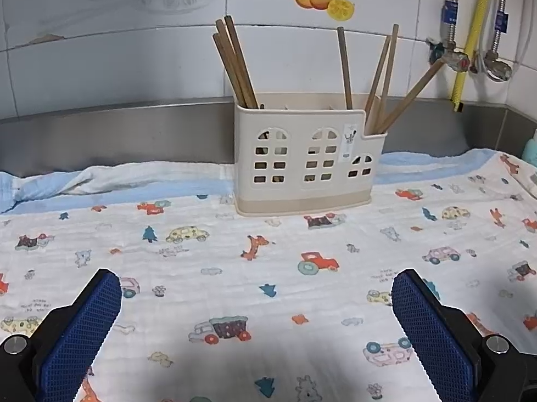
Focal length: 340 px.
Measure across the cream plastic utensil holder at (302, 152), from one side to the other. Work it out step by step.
Real size ≈ 15.3 cm
Edge pixels: (309, 94), (309, 212)
Size in the image = 212 - 94 = 118 px
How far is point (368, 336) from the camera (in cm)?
27.4
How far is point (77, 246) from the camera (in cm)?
35.5
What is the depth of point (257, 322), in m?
0.29
